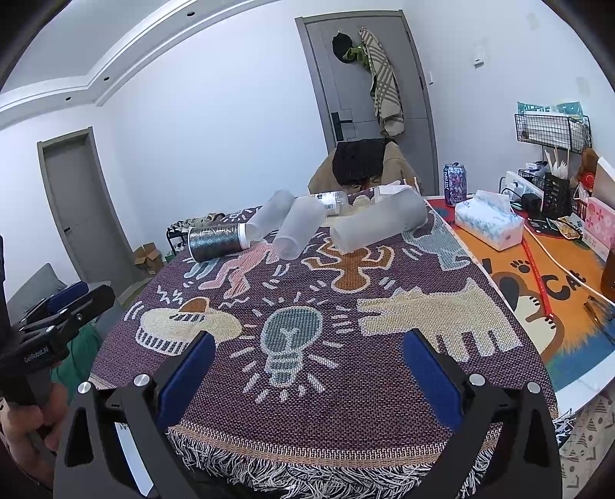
Checking: how far is the point at [163, 243] from the point at [230, 161]? I need it in m. A rough figure will do. -> Approximately 1.3 m
How far back from the lens is the point at [210, 174]? I need it in m. A rough figure will do. -> Approximately 1.9 m
how far is it the point at [252, 309] to the point at [210, 174]
I need it in m. A rough figure will do. -> Approximately 2.0 m
Relative to the camera, is the point at [230, 161] farther off than the point at [252, 309]? Return a boolean. -> True
how far apart the point at [327, 435] and the point at [178, 81]
I need it in m. A rough figure will do. -> Approximately 2.5 m
